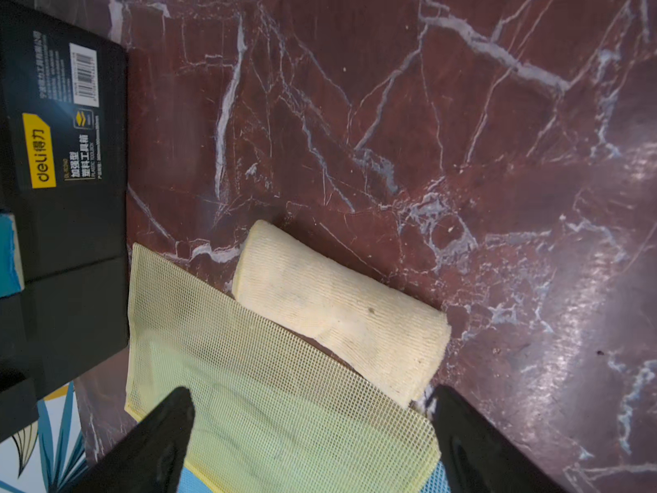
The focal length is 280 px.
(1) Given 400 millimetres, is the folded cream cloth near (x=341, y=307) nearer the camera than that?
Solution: yep
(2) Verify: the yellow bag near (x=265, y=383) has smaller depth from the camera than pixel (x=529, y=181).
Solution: nope
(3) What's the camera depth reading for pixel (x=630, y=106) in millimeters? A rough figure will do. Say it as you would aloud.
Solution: one hundred forty millimetres
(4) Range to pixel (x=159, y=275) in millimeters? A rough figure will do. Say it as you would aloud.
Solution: three hundred three millimetres
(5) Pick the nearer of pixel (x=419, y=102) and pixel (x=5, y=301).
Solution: pixel (x=419, y=102)
